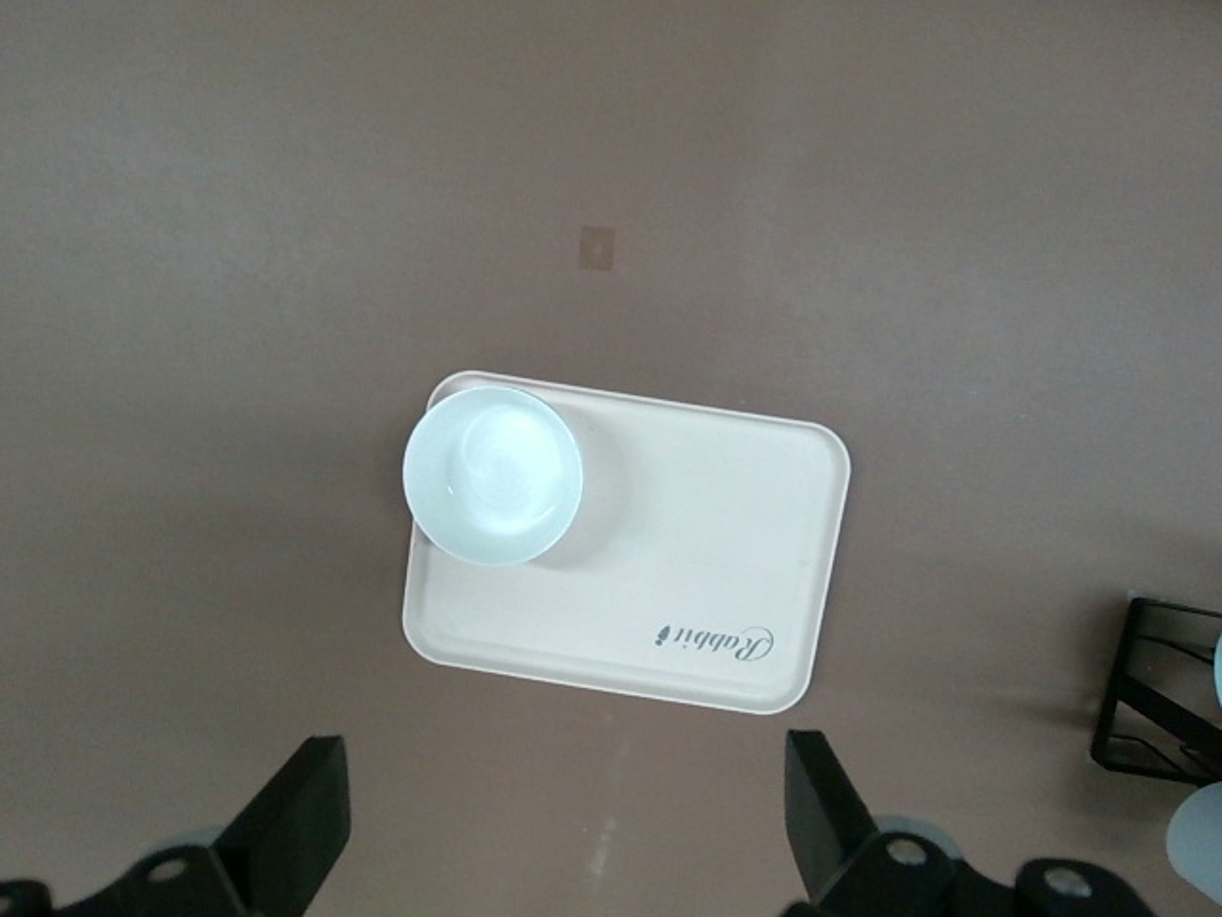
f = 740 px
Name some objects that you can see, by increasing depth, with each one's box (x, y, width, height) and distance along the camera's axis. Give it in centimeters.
1. black metal rack: [1090, 598, 132, 187]; 48.9 cm
2. light blue bowl: [403, 386, 179, 179]; 52.6 cm
3. white rectangular tray: [403, 371, 447, 343]; 54.5 cm

